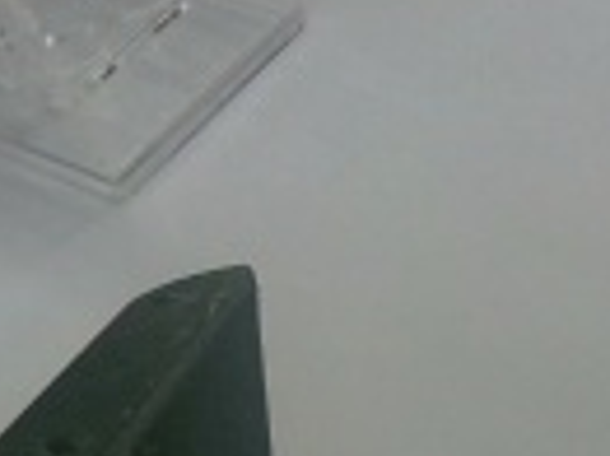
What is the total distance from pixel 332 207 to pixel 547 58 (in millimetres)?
75

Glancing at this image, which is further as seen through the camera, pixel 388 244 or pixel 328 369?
pixel 388 244

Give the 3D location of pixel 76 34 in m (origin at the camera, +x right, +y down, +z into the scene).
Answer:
(-0.054, -0.046, 0.269)

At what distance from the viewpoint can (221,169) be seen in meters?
0.273

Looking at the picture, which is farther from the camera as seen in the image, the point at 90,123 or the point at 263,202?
the point at 90,123

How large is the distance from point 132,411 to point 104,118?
21.8 cm

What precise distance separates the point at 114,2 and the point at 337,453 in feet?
0.445

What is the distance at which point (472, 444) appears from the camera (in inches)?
7.84

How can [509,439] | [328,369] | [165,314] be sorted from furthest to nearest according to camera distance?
[328,369] > [509,439] > [165,314]

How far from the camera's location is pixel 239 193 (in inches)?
10.45

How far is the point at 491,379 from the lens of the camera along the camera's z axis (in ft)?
0.686

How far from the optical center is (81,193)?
27.8 cm

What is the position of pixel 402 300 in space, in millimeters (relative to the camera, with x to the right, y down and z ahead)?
(22, 16, 229)

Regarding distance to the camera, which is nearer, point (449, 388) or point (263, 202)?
point (449, 388)

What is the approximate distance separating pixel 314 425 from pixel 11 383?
0.234 ft

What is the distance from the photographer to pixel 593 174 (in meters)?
0.243

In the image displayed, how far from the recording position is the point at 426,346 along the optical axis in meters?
0.219

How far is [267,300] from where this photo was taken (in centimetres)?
23.9

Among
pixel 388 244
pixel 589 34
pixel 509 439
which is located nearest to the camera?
pixel 509 439

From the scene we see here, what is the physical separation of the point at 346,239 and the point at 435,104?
0.051 meters

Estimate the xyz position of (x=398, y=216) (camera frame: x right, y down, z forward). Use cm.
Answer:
(2.3, -0.3, 24.7)

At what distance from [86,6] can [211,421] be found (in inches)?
8.16

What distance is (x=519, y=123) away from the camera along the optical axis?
261mm
